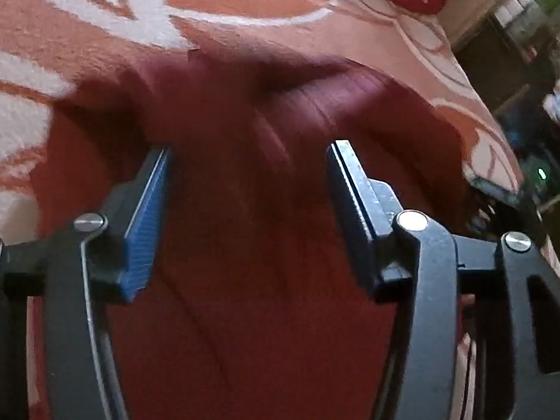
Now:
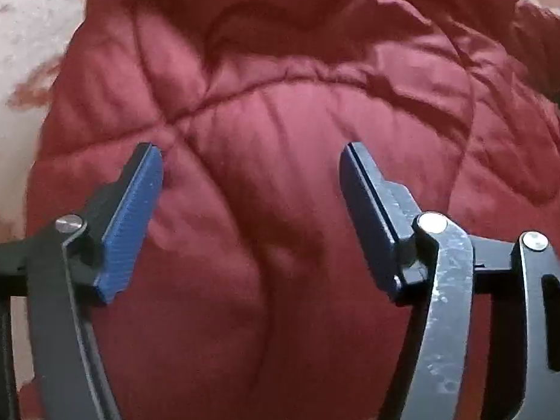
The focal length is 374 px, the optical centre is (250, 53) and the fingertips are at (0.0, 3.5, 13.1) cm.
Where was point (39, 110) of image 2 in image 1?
[9, 194]
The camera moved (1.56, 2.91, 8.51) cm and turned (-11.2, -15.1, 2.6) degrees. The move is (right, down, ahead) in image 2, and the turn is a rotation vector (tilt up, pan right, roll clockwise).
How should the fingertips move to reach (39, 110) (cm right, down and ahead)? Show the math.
Same point in image 1: (9, 194)
Lens distortion: too large to triangulate
Depth ≈ 19.8 cm
Right of the camera ≈ -12.7 cm
Down from the camera ≈ 3.4 cm
Offset = (right, down, depth) - fingertips = (-12.7, 3.4, 19.8) - (0.0, 3.5, 13.1) = (-12.7, -0.1, 6.7) cm
Is that point where the fingertips would close? no
